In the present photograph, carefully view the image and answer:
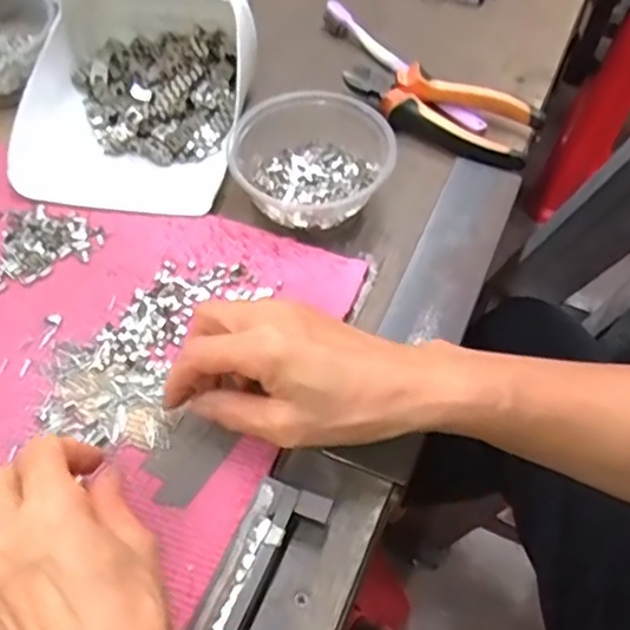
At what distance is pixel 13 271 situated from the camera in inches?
17.00

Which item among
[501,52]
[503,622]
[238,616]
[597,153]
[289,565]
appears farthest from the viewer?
[597,153]

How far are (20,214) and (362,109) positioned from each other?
242 millimetres

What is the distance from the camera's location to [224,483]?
0.361 meters

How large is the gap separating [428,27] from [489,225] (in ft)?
0.795

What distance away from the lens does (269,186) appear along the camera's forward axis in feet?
1.532

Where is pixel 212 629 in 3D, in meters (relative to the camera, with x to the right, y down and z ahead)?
(-0.046, 0.142, 0.305)

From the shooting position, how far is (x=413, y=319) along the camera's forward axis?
42.0cm

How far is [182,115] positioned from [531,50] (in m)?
0.302

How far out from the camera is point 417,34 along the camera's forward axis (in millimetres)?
605

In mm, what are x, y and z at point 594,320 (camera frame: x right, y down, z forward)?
(255, 5, 617)

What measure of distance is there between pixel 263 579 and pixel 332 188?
0.258 m

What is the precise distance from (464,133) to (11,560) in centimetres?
39.4

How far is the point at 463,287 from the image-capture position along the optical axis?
43.9 cm

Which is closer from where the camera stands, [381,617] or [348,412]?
[348,412]

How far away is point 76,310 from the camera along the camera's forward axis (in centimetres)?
41.7

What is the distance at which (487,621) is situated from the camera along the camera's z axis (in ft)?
3.154

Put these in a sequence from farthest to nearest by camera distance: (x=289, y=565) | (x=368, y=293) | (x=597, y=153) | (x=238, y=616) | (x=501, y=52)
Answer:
1. (x=597, y=153)
2. (x=501, y=52)
3. (x=368, y=293)
4. (x=289, y=565)
5. (x=238, y=616)

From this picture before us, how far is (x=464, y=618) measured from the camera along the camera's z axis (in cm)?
96.3

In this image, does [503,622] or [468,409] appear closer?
[468,409]

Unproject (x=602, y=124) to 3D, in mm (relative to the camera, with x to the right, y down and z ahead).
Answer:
(558, -370, 1314)

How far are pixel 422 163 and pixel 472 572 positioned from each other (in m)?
0.718

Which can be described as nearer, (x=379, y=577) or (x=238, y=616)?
(x=238, y=616)
